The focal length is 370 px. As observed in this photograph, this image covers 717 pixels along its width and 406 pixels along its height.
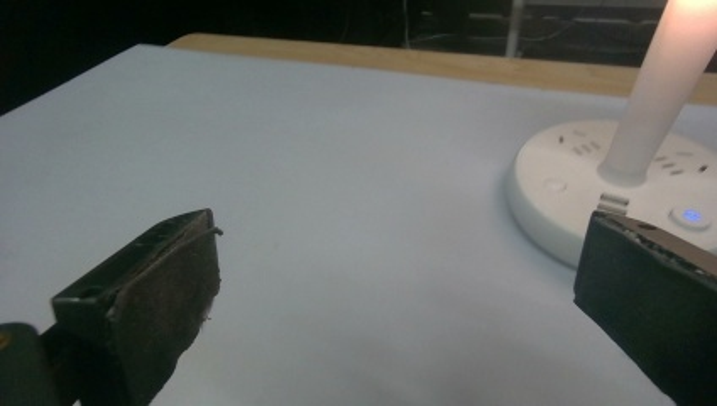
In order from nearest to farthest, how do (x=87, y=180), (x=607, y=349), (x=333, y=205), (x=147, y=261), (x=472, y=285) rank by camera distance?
1. (x=147, y=261)
2. (x=607, y=349)
3. (x=472, y=285)
4. (x=333, y=205)
5. (x=87, y=180)

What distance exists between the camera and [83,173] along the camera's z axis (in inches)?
13.56

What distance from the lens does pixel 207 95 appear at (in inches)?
16.71

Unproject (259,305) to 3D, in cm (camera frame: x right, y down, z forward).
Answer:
(-5.9, 6.2, 22.0)

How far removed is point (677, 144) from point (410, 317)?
197 millimetres

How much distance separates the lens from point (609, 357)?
0.174 m

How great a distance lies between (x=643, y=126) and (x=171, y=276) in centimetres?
21.9

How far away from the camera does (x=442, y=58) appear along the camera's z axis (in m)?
0.455

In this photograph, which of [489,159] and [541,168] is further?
[489,159]

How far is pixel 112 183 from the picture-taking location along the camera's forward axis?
1.073 ft

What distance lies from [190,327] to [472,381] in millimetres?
146

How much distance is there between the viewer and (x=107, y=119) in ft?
1.367

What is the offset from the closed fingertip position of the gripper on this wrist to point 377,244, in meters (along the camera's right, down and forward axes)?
(0.004, 0.021, 0.128)

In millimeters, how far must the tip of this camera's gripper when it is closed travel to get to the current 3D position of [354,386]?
109

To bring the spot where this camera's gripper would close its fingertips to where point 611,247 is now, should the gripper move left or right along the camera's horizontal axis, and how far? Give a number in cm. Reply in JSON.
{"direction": "right", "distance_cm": 4.5}

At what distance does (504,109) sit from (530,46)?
161.5cm

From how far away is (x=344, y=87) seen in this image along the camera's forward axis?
0.394 metres

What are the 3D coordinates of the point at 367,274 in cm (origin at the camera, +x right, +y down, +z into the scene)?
(0.6, 4.4, 22.5)

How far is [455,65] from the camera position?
44.0 centimetres

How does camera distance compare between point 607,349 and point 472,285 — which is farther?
point 472,285

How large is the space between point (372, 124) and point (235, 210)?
0.473ft

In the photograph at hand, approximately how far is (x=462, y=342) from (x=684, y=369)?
132mm

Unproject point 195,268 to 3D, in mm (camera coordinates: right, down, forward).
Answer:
(-34, 14, 77)

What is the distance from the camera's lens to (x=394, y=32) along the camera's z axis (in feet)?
5.805

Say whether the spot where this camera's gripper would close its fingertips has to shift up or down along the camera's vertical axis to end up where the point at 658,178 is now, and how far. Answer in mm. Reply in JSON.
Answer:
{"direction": "up", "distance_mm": 20}

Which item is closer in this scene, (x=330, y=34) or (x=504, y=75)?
(x=504, y=75)

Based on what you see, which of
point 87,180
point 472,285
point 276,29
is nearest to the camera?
point 472,285
